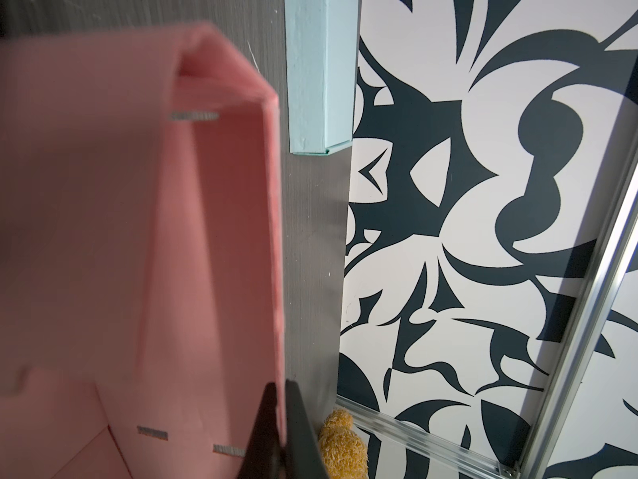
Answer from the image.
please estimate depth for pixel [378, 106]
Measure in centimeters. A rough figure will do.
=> 54 cm
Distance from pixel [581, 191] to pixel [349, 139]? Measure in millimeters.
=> 410 mm
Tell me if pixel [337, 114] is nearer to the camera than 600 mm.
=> Yes
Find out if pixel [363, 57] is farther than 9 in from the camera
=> Yes
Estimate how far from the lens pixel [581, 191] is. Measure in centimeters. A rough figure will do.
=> 50 cm
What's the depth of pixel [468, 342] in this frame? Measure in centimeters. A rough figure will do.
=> 62 cm
